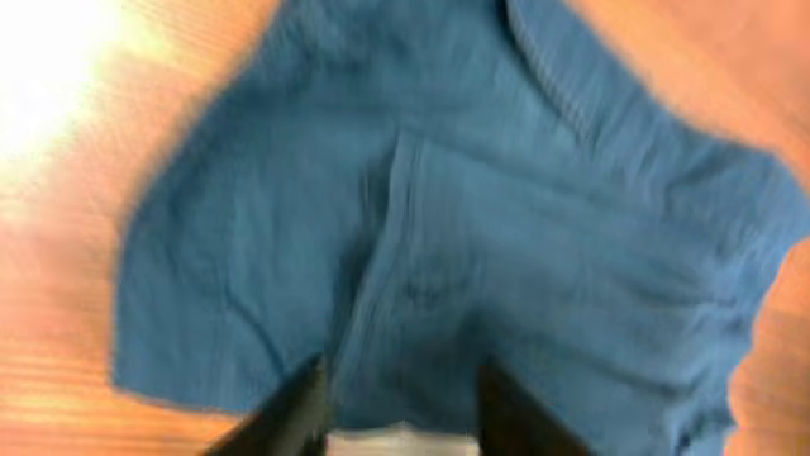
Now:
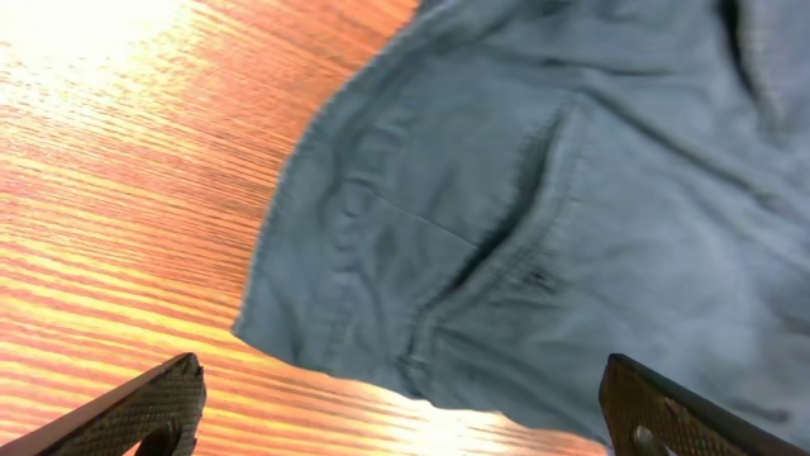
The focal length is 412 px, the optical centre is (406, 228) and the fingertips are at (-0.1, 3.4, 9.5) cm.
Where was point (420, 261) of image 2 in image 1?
[295, 299]
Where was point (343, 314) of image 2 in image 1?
[220, 343]
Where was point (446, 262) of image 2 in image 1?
[319, 297]
